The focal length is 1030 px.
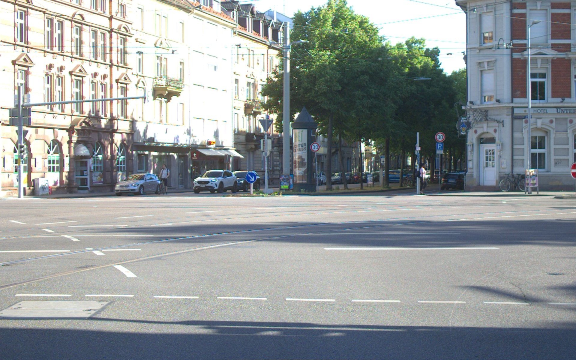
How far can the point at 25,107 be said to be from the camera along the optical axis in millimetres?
58707

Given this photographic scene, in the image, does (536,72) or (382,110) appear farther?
(382,110)

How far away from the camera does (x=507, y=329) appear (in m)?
9.38

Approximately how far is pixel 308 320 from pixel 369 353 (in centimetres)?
150

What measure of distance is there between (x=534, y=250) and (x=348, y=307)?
24.5ft

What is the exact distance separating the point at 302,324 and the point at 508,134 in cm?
5014

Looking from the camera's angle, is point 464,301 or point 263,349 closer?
point 263,349

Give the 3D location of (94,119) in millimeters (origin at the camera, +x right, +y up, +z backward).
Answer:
(-12856, 3775, -68841)

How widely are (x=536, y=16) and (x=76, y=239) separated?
43773mm

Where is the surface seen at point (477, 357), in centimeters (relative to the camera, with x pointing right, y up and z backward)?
(151, -141, -809)

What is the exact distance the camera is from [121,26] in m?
73.6

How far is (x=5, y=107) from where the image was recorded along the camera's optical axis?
58950 mm

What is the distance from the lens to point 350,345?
8423 millimetres

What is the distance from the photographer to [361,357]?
7997 millimetres

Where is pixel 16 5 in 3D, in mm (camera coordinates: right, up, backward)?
(-15769, 9939, -60082)

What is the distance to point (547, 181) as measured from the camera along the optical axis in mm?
52811

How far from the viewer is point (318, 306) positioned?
34.8 feet

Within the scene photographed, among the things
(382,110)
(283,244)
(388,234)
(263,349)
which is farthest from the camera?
(382,110)

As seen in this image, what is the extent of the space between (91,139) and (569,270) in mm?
57853

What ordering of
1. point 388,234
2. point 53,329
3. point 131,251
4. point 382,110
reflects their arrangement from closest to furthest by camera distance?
point 53,329, point 131,251, point 388,234, point 382,110

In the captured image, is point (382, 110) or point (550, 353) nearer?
point (550, 353)

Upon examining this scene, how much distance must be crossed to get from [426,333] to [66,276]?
17.7 ft

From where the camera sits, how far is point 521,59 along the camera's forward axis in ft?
189
